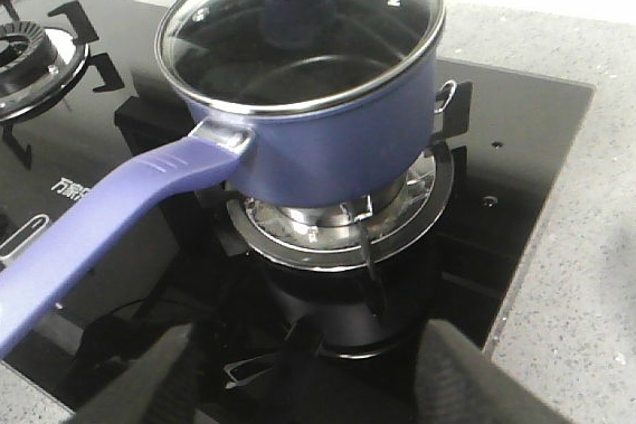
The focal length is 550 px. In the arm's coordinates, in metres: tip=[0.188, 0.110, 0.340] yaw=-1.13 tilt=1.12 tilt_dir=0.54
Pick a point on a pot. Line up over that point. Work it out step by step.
Pot: at (298, 64)
Spot straight below the gripper: below the picture
Offset right in the picture ≈ -0.015 m
Offset up in the picture ≈ 0.202 m
Picture right, in the arm's axes = (cos(yaw), sin(yaw)) = (cos(-1.13), sin(-1.13)) = (0.427, -0.904)
Picture up, in the arm's axes = (-sin(yaw), cos(yaw)) = (0.904, 0.427)
Move = offset right × picture right + offset up × picture up = -0.015 × (0.427, -0.904) + 0.202 × (0.904, 0.427) = (0.176, 0.100) m
Target = tip + move = (0.188, 0.110) + (0.176, 0.100) = (0.364, 0.210) m
Length of the move = √(0.176² + 0.100²) = 0.202 m
Lined up to begin with (within 0.02 m)? 0.202 ≥ 0.02, so no
